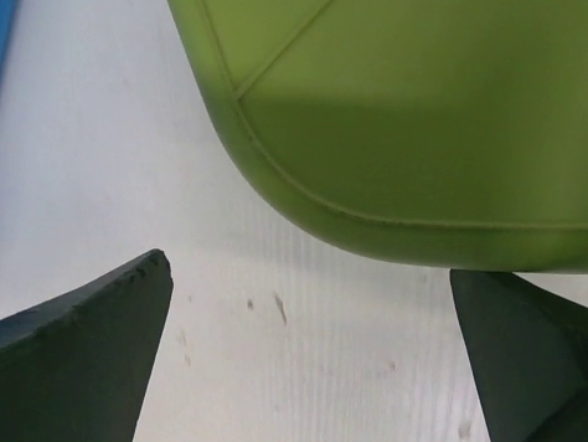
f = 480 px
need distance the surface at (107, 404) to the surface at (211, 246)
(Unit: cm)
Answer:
12.9 cm
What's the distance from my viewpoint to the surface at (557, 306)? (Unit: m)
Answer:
0.097 m
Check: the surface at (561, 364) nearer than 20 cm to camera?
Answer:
Yes
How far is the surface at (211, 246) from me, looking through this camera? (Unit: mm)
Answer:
234 mm
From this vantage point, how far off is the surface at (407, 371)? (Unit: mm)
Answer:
214 mm
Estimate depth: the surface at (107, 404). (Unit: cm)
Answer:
10.8 cm
